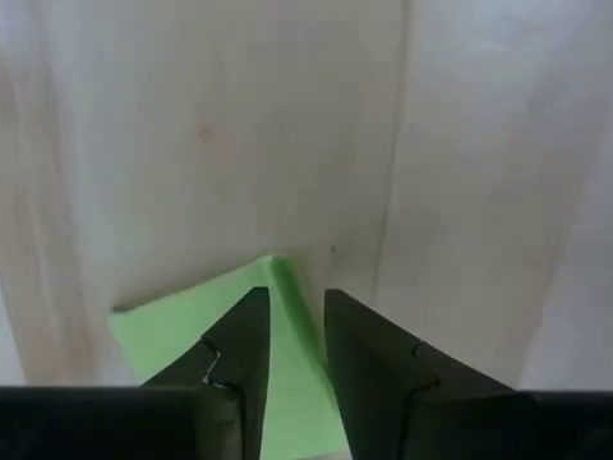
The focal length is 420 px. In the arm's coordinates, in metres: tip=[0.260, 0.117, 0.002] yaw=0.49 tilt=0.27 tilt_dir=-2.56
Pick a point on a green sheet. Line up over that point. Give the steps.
Green sheet: at (158, 330)
Where the gripper would land: (306, 278)
Offset right in the image ≈ -0.049 m
Offset up in the image ≈ -0.025 m
Image right, in the arm's axes = (cos(yaw), sin(yaw)) = (cos(0.49), sin(0.49)) = (0.882, 0.471)
Image up, in the arm's axes = (-sin(yaw), cos(yaw)) = (-0.471, 0.882)
Move = offset right * image right + offset up * image up = -0.049 * (0.882, 0.471) + (-0.025) * (-0.471, 0.882) = (-0.031, -0.045) m
New position = tip + move = (0.260, 0.117) + (-0.031, -0.045) = (0.229, 0.072) m
Distance to move = sqrt((-0.031)^2 + (-0.045)^2) = 0.055 m
Lined up before moving (within 0.02 m)? 0.055 >= 0.02, so no
